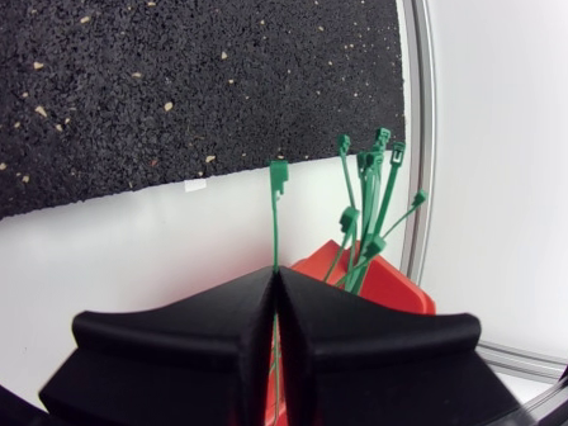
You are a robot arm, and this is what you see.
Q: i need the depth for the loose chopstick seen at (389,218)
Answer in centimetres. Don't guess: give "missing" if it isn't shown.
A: missing
